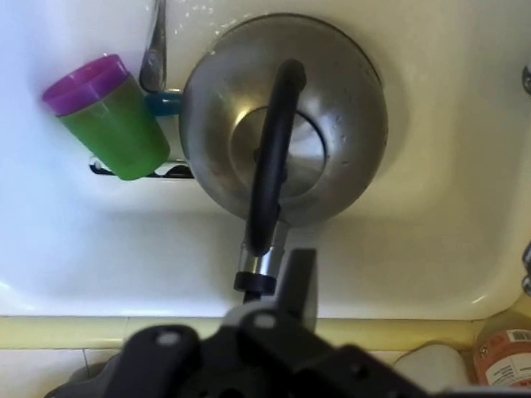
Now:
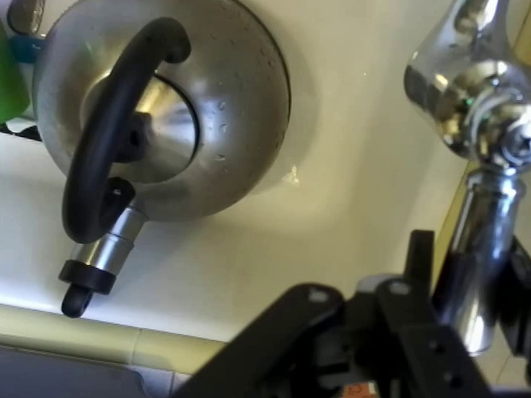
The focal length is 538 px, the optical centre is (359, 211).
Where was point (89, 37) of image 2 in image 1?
[217, 86]
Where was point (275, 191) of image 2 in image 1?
[382, 180]
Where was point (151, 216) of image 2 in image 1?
[292, 224]
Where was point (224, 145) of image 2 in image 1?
[345, 153]
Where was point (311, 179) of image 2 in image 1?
[412, 164]
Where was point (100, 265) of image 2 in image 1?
[263, 272]
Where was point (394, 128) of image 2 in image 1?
[484, 105]
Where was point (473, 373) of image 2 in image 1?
on the gripper
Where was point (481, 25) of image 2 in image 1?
out of view
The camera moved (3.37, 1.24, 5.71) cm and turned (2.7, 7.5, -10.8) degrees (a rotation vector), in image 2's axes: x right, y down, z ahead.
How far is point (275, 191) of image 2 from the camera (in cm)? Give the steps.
Same point in image 1: (382, 180)
Lens distortion: small
Corrected for the turn = (382, 180) rotated by (-2.7, -7.5, 10.8) degrees = (315, 203)
Disparity in x = 315 − 275 = 40 px
Pixels from centre = 315 − 359 = -44 px
Depth = (focal length × move right − pixels from centre × move ahead) ÷ disparity = (538 × 3.37 − (-44) × 5.71) ÷ 40 = (1813.06 − (-251.24)) ÷ 40 = 2064.3 ÷ 40 = 51.6 cm
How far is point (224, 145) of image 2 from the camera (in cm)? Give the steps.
Same point in image 1: (345, 153)
Lens distortion: small
Corrected for the turn = (345, 153) rotated by (-2.7, -7.5, 10.8) degrees = (283, 170)
Disparity in x = 283 − 224 = 59 px
Pixels from centre = 283 − 359 = -76 px
Depth = (focal length × move right − pixels from centre × move ahead) ÷ disparity = (538 × 3.37 − (-76) × 5.71) ÷ 59 = (1813.06 − (-433.96)) ÷ 59 = 2247.02 ÷ 59 = 38.1 cm
